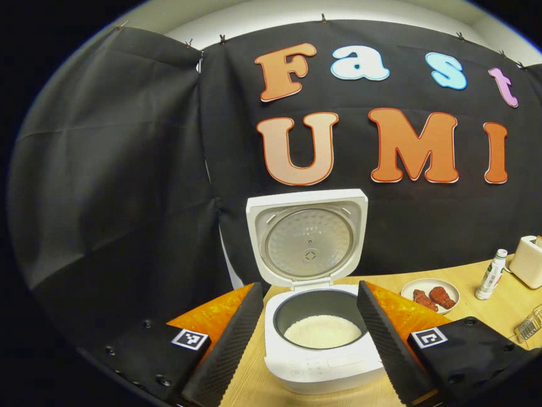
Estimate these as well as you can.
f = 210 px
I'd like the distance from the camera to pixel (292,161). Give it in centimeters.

about 78.7 centimeters

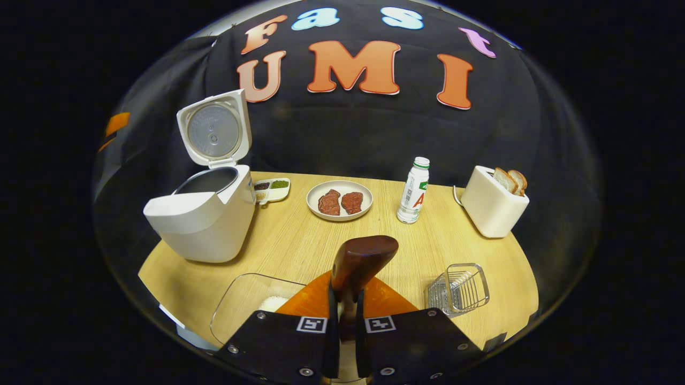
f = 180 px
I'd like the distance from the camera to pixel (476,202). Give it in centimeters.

about 42.0 centimeters

